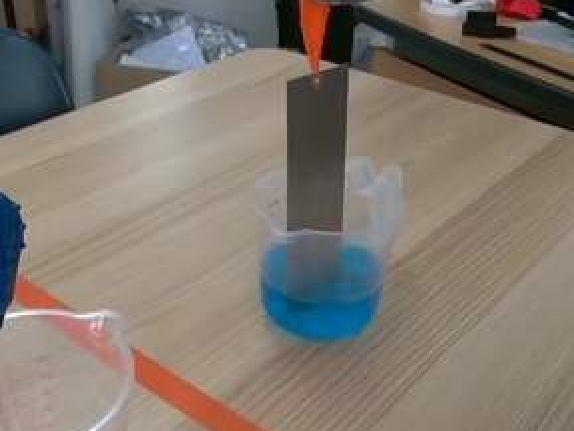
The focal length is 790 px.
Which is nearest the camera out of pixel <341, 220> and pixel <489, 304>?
pixel <341, 220>
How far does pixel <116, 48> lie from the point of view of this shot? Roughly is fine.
Roughly 97 inches.
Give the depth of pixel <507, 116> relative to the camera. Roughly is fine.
Looks like 33 inches.
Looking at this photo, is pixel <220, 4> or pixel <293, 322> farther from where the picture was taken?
Pixel <220, 4> is more distant.
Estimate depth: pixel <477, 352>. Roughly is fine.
I'd estimate 19 inches.
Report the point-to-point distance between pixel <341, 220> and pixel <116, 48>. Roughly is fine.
My estimate is 85 inches.
